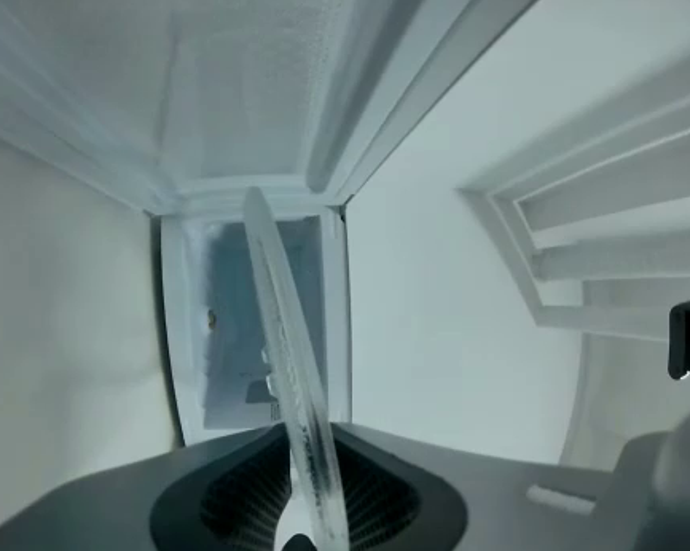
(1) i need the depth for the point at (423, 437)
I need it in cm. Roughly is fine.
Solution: about 70 centimetres
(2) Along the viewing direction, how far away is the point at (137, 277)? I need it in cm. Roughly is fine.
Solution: about 21 centimetres
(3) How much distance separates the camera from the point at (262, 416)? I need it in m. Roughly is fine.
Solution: about 0.28 metres
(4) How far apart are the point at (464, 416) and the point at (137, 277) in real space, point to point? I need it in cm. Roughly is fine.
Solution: about 102 centimetres
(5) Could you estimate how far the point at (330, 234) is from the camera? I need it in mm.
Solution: about 305 millimetres
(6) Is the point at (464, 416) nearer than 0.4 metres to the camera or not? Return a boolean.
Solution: false
